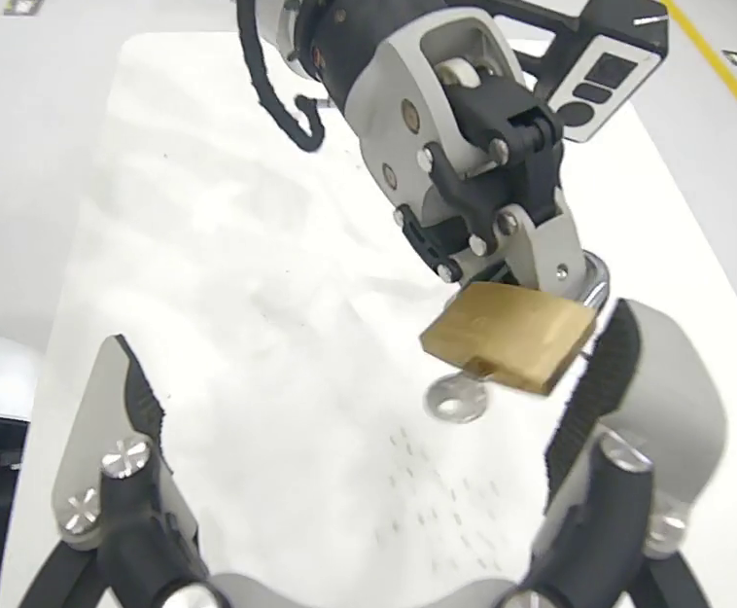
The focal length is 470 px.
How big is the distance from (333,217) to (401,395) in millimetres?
176

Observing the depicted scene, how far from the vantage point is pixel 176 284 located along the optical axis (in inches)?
14.68

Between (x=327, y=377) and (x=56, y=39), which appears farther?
(x=56, y=39)

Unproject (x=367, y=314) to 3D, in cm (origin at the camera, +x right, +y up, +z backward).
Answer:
(0.3, -0.9, -37.6)

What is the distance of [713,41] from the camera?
7.230ft

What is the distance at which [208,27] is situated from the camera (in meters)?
1.700

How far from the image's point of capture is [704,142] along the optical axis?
177.5 centimetres

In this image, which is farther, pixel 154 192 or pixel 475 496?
pixel 154 192

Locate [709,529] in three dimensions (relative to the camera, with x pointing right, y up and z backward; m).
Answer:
(0.240, -0.158, -0.319)

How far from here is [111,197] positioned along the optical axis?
41.1cm

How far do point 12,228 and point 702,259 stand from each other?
149.1 centimetres

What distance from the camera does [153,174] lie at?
0.430 metres

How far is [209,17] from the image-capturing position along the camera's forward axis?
1734mm

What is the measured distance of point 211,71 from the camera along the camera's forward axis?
0.518m

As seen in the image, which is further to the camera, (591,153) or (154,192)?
(591,153)

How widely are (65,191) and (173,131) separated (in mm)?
1052

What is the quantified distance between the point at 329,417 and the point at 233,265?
154 mm

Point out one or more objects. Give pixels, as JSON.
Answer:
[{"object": "rectangular brass padlock", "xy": [508, 333]}]
